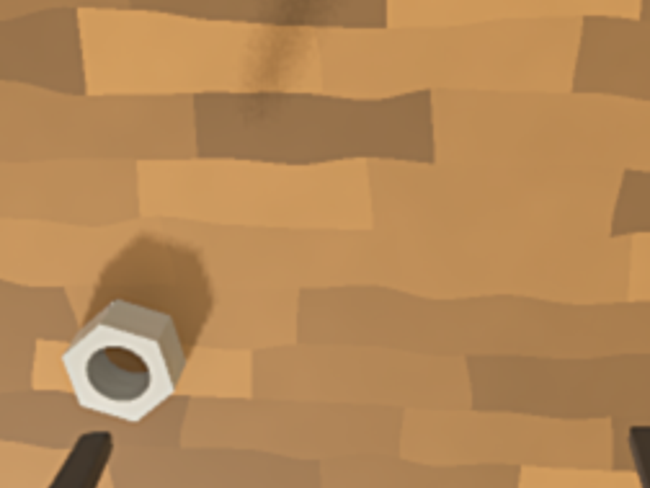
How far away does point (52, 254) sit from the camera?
0.208m

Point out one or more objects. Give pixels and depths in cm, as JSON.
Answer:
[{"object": "nut", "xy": [119, 383], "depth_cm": 21.4}]

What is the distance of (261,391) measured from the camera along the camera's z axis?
216 millimetres

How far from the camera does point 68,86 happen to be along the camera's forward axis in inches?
7.56

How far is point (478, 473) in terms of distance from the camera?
21.8cm

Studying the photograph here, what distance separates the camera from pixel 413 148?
0.189 m

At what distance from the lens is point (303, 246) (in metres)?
0.200
